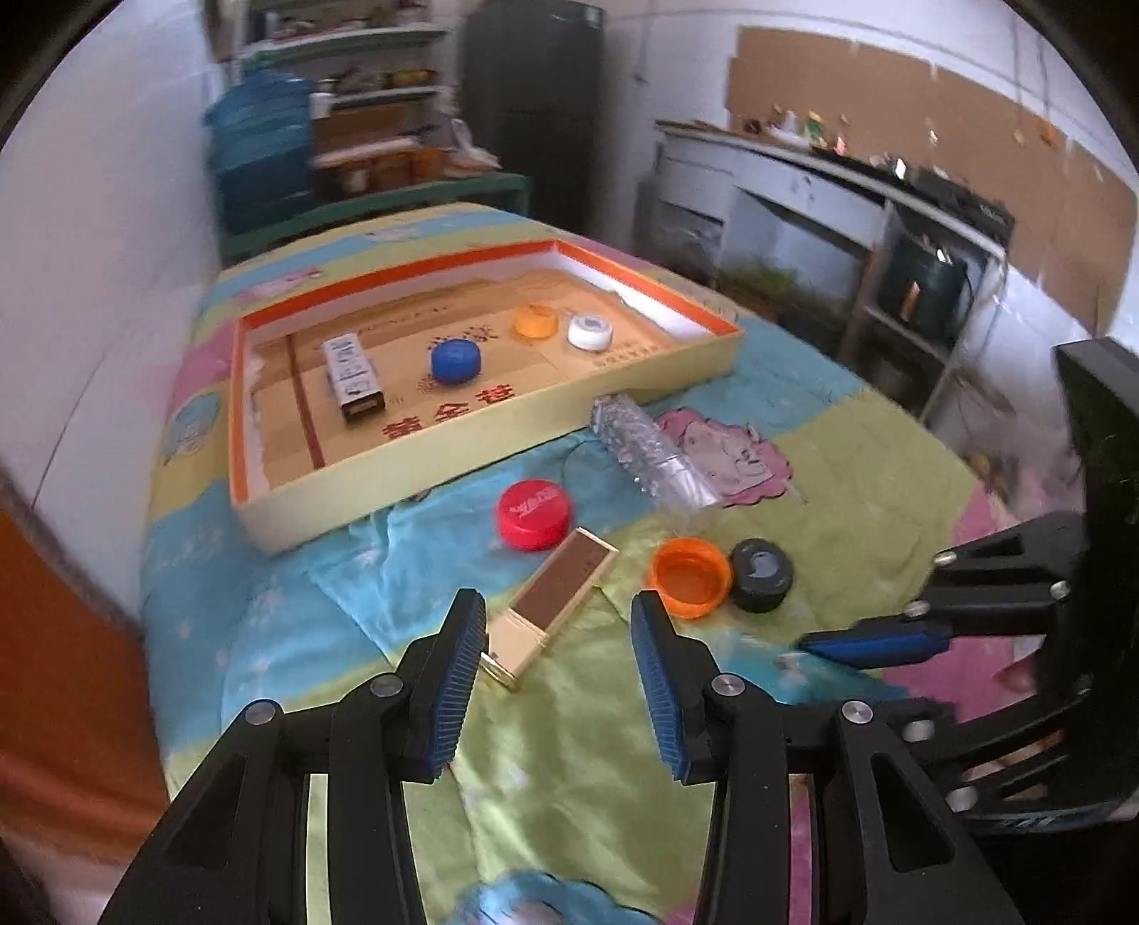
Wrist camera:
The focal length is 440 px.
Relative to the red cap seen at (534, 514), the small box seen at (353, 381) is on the left in the image.
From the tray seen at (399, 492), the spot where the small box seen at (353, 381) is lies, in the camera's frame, 1.9 inches left, 2.4 inches up and 1.7 inches forward.
